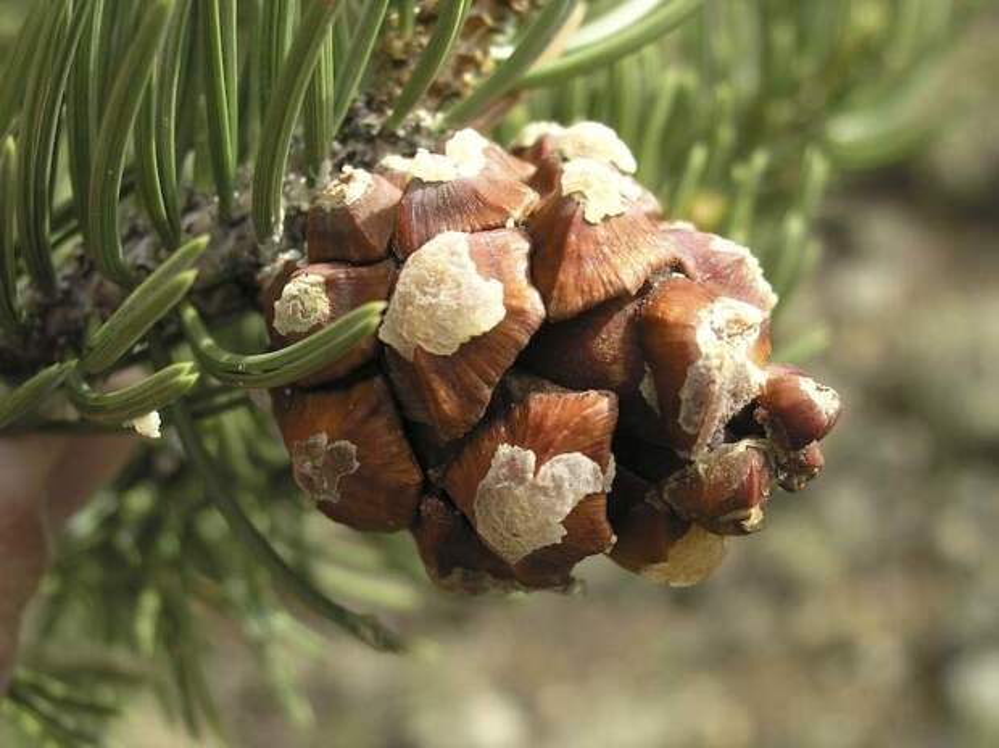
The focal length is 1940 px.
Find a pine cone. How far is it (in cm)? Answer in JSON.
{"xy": [537, 365], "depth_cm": 14.6}
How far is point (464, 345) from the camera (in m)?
0.14
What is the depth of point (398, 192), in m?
0.15
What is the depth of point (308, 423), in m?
0.15
